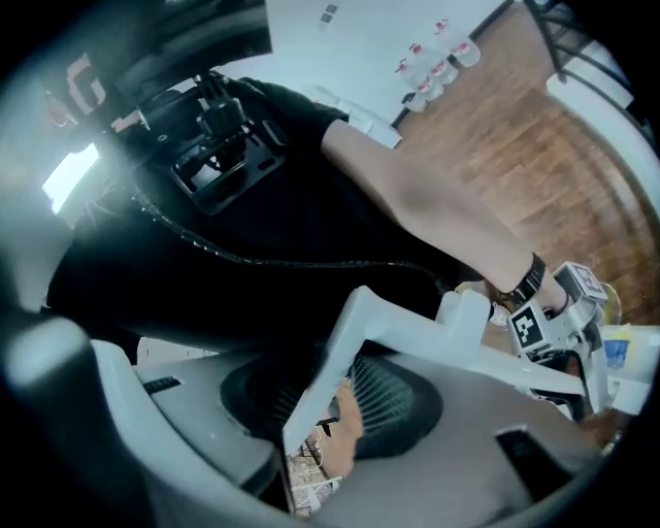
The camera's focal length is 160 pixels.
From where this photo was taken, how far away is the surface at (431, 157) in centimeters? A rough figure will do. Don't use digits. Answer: One hundred sixteen centimetres.
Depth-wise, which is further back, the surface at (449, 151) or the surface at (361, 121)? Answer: The surface at (361, 121).
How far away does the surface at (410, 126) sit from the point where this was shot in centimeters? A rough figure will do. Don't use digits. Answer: One hundred thirty-seven centimetres.
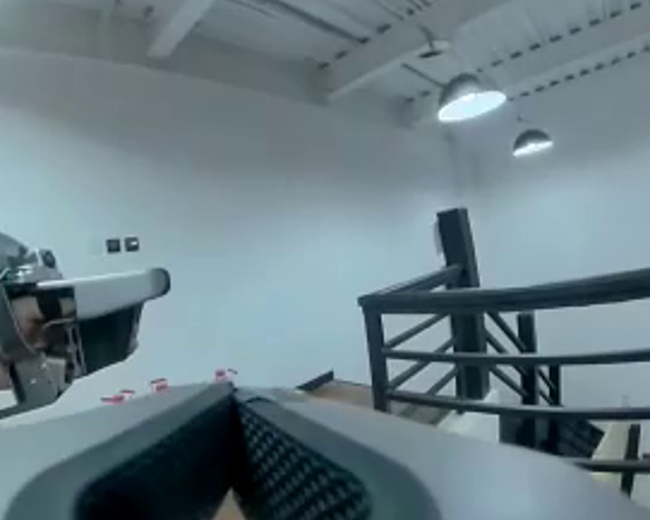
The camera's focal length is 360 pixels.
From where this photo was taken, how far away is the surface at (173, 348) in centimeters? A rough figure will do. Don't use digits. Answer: Two hundred twenty centimetres.
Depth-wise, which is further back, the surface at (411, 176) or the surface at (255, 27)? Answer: The surface at (411, 176).
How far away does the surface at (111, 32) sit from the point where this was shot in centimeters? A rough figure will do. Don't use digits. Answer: One hundred eighty-four centimetres.
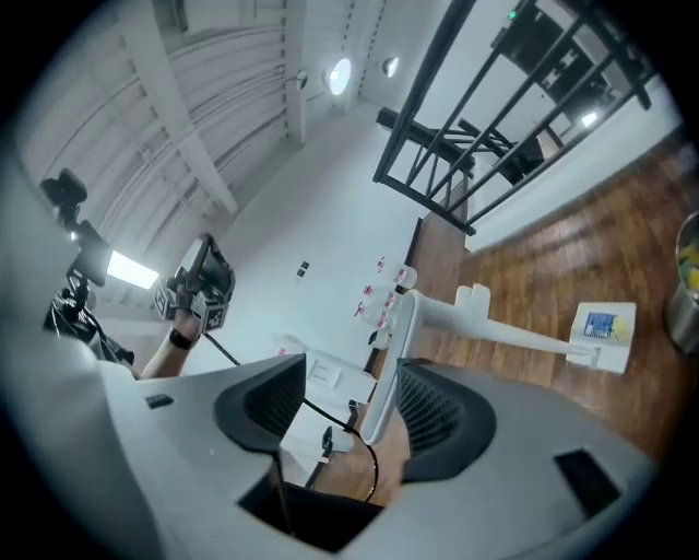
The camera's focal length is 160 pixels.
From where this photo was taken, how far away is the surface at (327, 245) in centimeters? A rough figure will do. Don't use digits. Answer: Two hundred twenty-five centimetres.
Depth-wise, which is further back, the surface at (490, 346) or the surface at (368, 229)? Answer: The surface at (368, 229).
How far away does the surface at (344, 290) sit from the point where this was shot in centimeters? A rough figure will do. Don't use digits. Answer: Two hundred nineteen centimetres.
